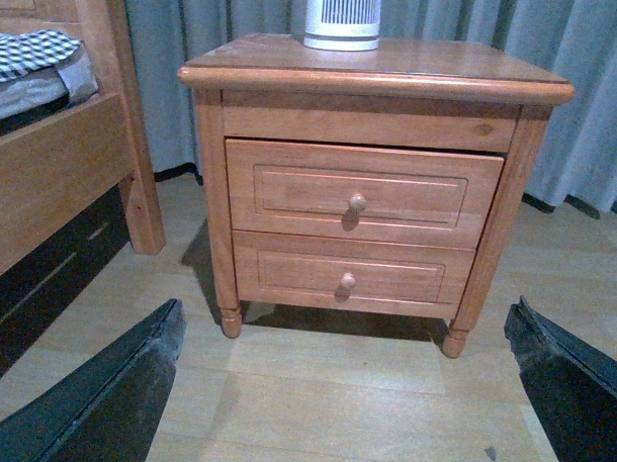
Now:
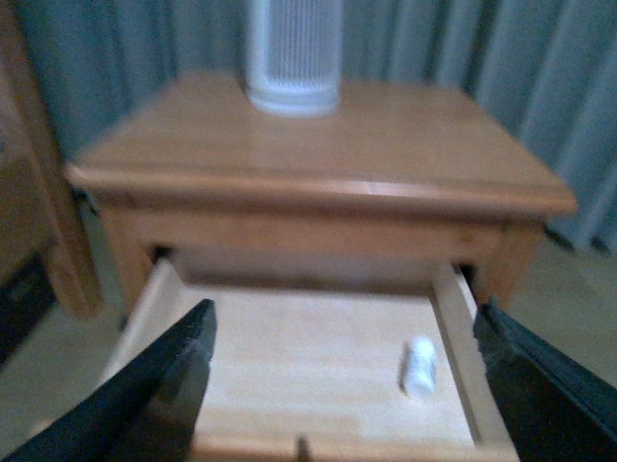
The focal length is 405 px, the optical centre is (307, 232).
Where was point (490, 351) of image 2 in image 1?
on the gripper
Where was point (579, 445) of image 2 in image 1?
on the gripper
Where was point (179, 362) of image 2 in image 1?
on the gripper
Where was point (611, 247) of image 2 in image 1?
out of view
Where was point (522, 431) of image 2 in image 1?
on the gripper
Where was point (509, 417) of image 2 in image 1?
on the gripper
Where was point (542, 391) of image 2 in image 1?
on the gripper
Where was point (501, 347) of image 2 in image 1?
on the gripper
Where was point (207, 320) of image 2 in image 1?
on the gripper
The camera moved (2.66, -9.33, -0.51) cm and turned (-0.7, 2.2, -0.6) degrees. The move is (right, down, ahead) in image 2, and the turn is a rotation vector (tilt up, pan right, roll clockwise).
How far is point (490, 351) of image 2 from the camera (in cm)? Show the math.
Match in image 1: it moves with the camera, so can't triangulate
Depth ≈ 9.4 cm
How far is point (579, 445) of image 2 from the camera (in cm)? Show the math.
Match in image 1: it moves with the camera, so can't triangulate
Depth ≈ 6.9 cm
